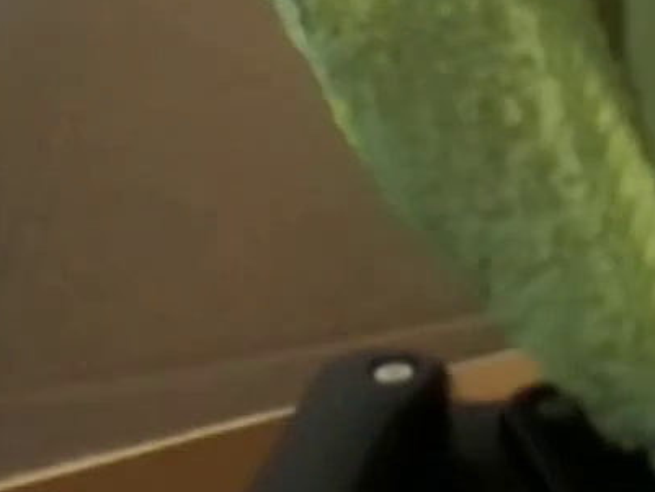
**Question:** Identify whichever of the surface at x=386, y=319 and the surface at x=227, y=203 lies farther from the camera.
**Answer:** The surface at x=227, y=203.

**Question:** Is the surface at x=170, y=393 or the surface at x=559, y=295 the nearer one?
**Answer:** The surface at x=559, y=295.

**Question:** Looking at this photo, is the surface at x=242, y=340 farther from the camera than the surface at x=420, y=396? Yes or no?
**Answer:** Yes.

